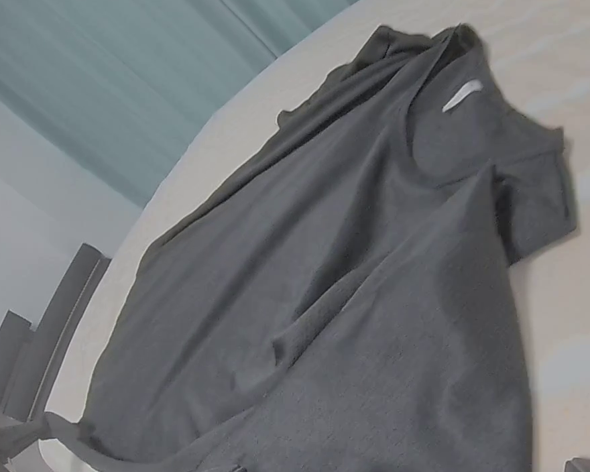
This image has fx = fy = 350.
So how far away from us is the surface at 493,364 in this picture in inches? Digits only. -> 3.8
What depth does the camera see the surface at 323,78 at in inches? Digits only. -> 21.4
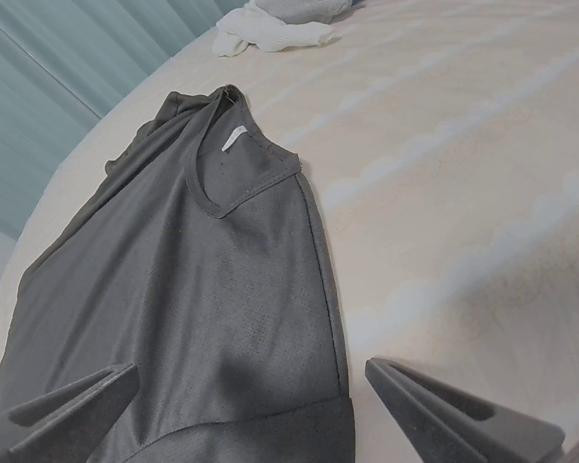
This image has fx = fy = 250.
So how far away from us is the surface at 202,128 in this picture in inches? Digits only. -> 10.4
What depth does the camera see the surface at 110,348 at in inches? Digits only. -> 6.1
